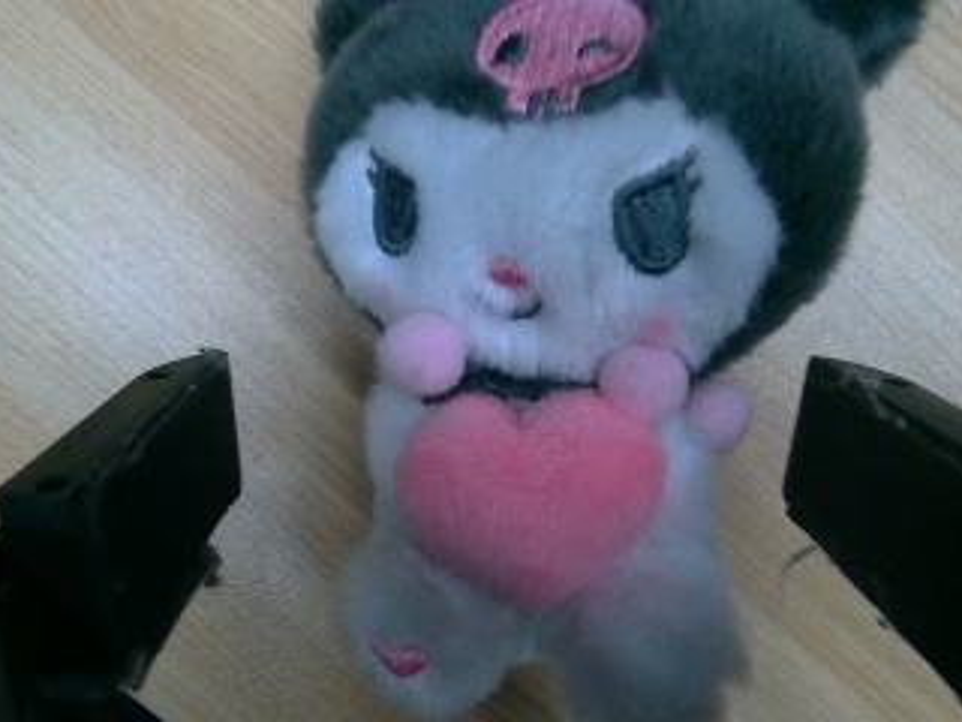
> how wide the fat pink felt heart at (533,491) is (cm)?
2.7
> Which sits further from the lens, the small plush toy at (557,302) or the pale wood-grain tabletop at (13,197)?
pale wood-grain tabletop
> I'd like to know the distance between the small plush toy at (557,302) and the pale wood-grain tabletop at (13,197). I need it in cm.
10.5
